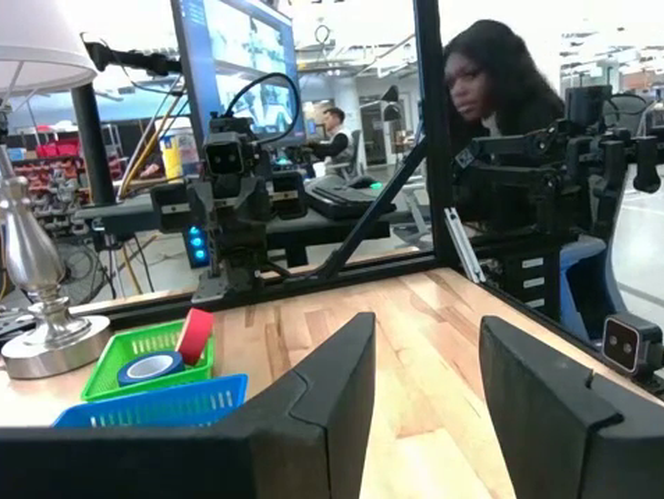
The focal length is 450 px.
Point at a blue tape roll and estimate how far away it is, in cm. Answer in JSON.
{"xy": [155, 364], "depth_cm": 47.3}
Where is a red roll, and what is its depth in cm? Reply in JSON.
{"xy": [198, 321], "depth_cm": 50.9}
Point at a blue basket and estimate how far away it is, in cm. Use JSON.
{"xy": [195, 404], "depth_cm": 39.3}
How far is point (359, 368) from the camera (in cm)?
8.2
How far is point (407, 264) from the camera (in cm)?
72.5
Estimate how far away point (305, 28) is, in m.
3.554
